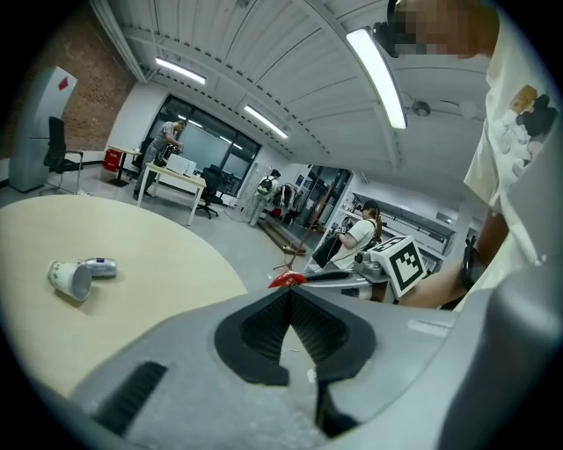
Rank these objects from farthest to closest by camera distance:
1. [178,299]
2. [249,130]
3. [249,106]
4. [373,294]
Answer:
[249,130]
[249,106]
[178,299]
[373,294]

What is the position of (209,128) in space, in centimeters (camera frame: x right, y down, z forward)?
(-231.1, -292.3, 321.4)

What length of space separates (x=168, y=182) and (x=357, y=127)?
186.76 inches

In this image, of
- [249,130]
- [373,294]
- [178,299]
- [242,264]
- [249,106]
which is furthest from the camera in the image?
[249,130]

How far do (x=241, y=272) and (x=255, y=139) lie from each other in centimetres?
422.6

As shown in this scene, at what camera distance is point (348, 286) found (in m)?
0.153

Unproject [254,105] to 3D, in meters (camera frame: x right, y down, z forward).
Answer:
(-0.733, -2.807, 2.484)

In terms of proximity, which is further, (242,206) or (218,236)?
(242,206)

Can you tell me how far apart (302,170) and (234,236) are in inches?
152.75

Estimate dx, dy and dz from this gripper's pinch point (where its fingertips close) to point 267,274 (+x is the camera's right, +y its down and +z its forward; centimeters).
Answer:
(-26.8, 68.1, 175.0)

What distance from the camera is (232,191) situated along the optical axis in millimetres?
4383

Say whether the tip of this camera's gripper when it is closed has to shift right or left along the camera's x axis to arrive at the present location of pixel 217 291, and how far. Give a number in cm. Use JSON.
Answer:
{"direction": "left", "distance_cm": 20.8}

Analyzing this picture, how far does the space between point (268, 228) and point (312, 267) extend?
1.815 metres

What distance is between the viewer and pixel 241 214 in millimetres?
4038

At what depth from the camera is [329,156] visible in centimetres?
337.3

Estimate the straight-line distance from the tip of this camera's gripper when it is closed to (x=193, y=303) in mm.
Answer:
317

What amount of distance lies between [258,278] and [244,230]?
1613 millimetres

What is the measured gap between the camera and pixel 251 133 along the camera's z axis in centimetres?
368.9

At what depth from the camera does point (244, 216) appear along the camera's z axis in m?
3.863

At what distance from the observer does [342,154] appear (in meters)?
3.002

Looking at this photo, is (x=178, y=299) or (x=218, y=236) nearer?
(x=178, y=299)

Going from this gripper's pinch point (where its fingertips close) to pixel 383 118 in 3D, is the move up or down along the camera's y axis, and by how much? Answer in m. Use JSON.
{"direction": "up", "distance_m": 1.406}

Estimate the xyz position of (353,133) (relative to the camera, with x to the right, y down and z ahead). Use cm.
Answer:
(127.2, -173.0, 206.7)

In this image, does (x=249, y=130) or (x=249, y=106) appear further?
(x=249, y=130)

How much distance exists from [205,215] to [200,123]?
2.954m

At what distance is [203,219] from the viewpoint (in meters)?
2.462

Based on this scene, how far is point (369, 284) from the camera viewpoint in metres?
0.149
